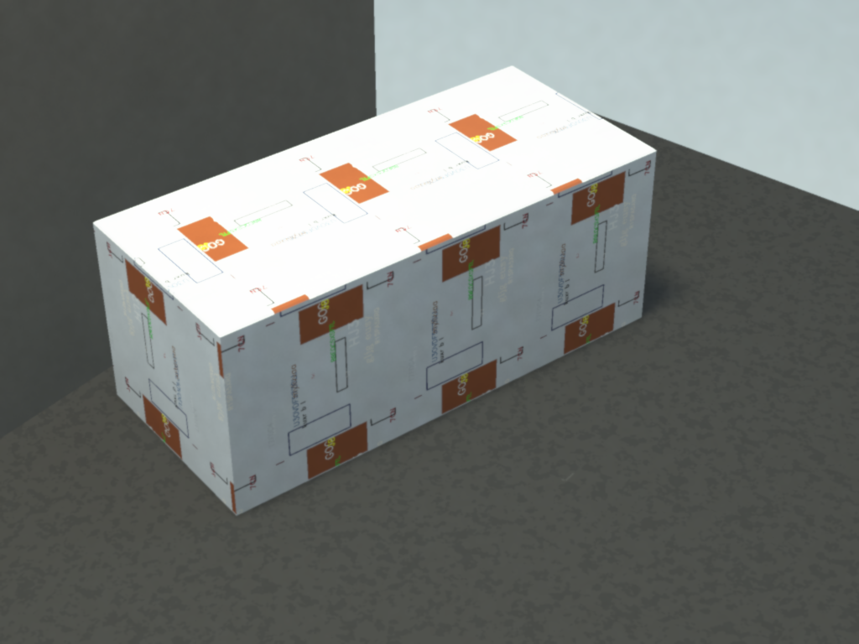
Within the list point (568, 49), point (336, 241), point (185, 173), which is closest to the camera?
point (336, 241)

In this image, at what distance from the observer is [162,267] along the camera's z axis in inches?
27.36

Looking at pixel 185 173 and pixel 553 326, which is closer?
pixel 553 326

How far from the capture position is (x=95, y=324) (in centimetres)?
98.2

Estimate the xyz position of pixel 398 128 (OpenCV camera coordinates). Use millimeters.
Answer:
(-14, -89, 786)

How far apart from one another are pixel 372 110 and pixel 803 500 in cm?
49.3

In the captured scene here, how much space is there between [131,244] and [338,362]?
9.9 centimetres

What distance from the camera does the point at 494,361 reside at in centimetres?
77.2

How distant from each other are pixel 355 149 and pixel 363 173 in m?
0.021

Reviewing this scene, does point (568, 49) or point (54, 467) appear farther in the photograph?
point (568, 49)

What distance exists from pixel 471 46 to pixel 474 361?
2.001m

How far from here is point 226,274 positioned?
0.691m

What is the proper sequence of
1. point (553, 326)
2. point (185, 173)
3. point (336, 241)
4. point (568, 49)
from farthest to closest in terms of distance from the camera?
1. point (568, 49)
2. point (185, 173)
3. point (553, 326)
4. point (336, 241)

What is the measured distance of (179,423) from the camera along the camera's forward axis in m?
0.727

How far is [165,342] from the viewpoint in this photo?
706 millimetres

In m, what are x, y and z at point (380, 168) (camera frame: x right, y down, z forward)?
(-0.022, -0.068, 0.757)

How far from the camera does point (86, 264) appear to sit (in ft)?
3.142

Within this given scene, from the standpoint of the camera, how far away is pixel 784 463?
741mm

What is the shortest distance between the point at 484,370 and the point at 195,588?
0.559ft

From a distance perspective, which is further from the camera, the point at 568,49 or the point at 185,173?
the point at 568,49

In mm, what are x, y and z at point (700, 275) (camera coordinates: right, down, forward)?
(136, -23, 856)

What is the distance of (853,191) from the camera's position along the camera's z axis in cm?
236.0

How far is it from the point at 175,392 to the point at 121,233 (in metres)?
0.070
